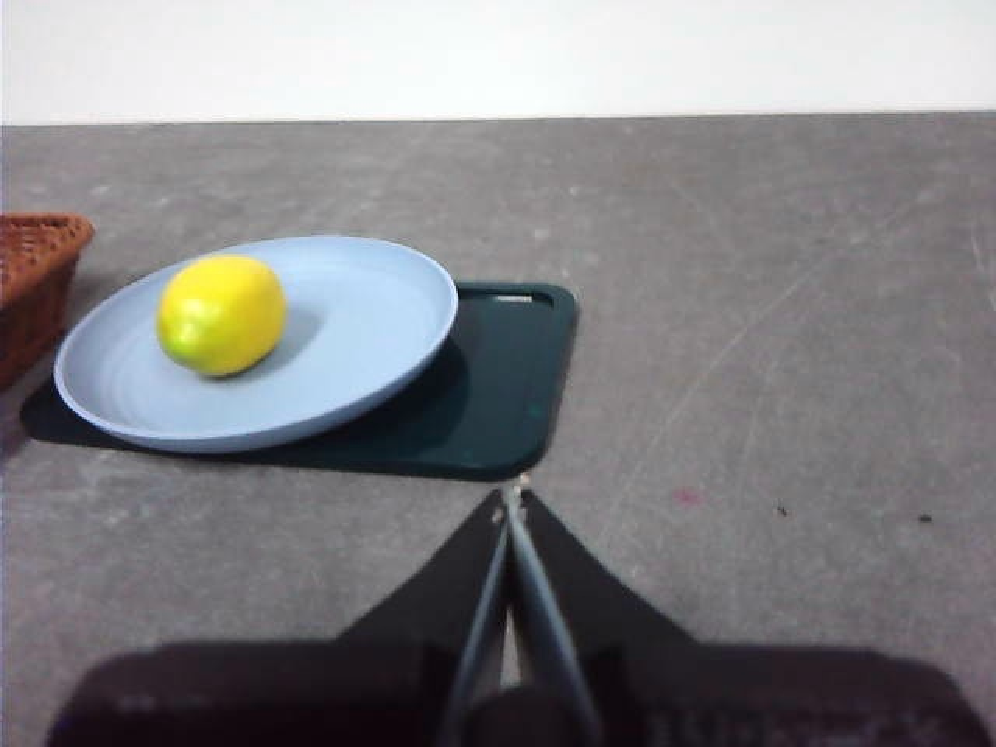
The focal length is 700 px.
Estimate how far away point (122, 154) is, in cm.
70.0
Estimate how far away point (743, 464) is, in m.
0.304
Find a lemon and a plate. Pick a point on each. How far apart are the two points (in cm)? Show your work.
Lemon: pixel (223, 307), depth: about 33.5 cm
Plate: pixel (371, 304), depth: about 40.7 cm
Gap across the image: about 5.6 cm
Depth gap = 40.7 - 33.5 = 7.2 cm
Distance = sqrt(gap across the image^2 + depth gap^2) = sqrt(5.6^2 + 7.2^2) = 9.1 cm
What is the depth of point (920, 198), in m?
0.506
